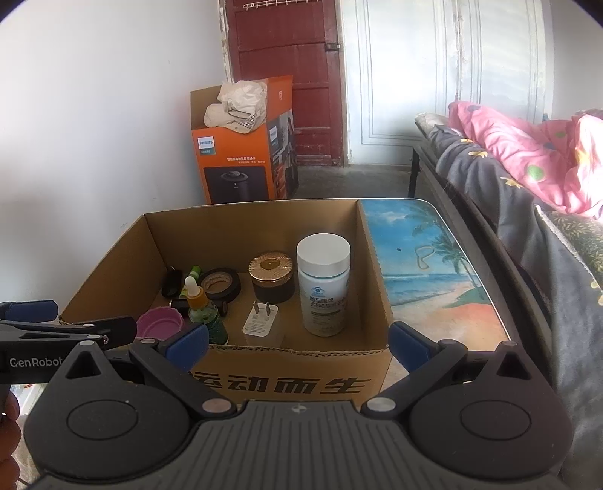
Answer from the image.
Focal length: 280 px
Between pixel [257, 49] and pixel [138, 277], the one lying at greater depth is pixel [257, 49].
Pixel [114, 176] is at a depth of 3.0 ft.
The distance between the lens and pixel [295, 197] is 5.5 ft.
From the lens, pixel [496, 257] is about 1.5 ft away.
